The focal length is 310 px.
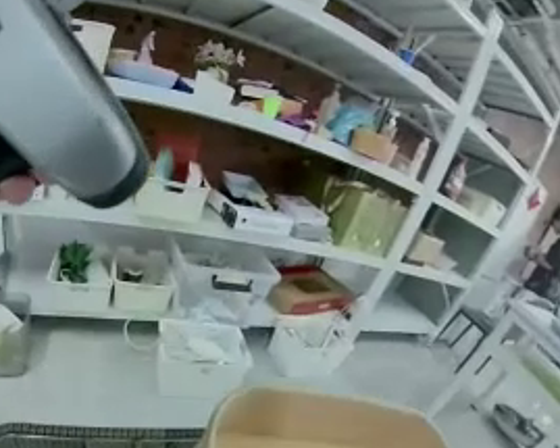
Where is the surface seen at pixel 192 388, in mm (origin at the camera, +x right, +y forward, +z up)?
(-320, 1052, -619)

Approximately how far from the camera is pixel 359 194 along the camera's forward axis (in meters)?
1.522

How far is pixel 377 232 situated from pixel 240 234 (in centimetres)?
76.6

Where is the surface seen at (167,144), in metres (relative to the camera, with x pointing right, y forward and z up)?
(-0.429, 1.238, 0.330)

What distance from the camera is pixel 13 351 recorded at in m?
0.778

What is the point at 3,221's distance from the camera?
128.6 cm

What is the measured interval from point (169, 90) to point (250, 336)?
4.070ft

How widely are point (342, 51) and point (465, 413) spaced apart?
6.793ft

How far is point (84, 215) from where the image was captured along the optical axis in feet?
3.155

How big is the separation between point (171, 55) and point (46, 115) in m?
1.673

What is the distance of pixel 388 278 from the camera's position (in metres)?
1.748

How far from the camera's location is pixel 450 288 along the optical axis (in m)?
2.392

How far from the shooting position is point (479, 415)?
1.731 meters

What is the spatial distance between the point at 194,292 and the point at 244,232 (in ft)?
1.019

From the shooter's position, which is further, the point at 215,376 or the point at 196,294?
the point at 196,294

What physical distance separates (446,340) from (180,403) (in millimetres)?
2490

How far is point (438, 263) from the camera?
2.052 metres

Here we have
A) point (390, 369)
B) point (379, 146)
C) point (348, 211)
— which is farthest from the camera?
point (390, 369)

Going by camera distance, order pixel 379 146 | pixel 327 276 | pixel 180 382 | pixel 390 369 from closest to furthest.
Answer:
pixel 180 382 < pixel 379 146 < pixel 390 369 < pixel 327 276

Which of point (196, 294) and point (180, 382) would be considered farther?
point (196, 294)

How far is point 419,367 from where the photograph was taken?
1.991m

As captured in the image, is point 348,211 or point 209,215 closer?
point 209,215

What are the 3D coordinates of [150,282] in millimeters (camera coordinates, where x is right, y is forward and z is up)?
(-601, 1383, -255)
